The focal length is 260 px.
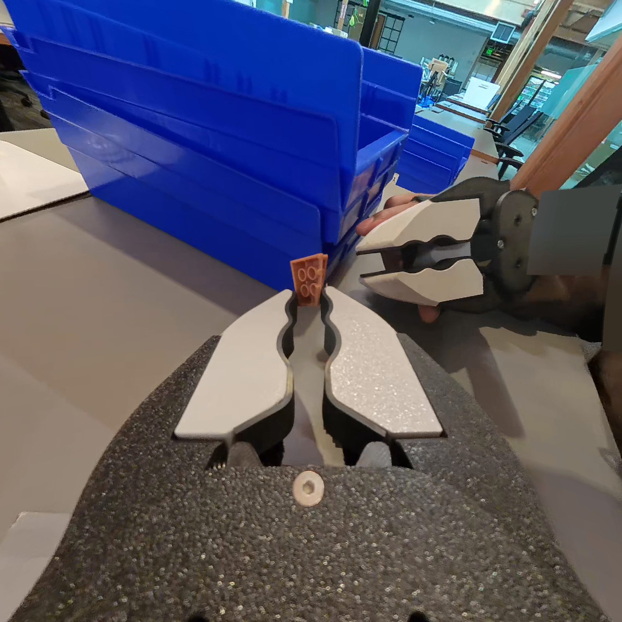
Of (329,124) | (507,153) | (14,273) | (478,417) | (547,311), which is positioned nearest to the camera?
(478,417)

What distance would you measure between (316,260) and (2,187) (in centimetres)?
35.4

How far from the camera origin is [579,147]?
1160 mm

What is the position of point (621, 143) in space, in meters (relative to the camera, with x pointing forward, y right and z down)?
(2.824, 3.356, -1.807)

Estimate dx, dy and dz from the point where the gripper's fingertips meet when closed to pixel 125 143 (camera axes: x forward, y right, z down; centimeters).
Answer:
(7.0, -15.1, -12.8)

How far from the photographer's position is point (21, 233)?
0.232 m

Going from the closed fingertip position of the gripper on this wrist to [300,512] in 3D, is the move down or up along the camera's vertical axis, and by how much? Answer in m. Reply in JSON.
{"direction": "down", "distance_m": 0.045}

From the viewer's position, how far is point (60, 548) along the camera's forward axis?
46 millimetres

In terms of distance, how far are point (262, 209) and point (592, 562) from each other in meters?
0.313

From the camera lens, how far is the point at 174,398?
7.2 cm

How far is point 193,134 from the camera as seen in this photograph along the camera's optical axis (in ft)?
0.609

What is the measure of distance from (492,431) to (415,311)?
0.234 meters

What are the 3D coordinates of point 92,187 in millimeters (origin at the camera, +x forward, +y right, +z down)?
(280, -234, -133)

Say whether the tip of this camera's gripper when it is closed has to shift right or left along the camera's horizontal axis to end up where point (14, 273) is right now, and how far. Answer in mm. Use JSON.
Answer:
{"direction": "left", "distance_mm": 230}

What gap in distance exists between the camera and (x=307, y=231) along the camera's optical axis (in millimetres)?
189

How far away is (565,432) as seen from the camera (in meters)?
0.221

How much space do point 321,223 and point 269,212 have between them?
4.2 centimetres

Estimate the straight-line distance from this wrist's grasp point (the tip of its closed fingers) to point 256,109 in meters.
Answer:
0.115

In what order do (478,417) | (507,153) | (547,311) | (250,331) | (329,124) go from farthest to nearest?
1. (507,153)
2. (547,311)
3. (329,124)
4. (250,331)
5. (478,417)

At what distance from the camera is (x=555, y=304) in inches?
11.42

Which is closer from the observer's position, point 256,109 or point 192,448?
point 192,448

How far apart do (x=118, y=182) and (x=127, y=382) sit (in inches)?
8.04

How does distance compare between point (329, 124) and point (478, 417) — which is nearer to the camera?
point (478, 417)

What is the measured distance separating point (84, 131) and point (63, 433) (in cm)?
24.7

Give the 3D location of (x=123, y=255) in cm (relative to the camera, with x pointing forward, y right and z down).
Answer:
(24.3, -17.5, -5.2)

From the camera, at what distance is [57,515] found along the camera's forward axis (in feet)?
0.401

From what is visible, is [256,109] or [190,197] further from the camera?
[190,197]
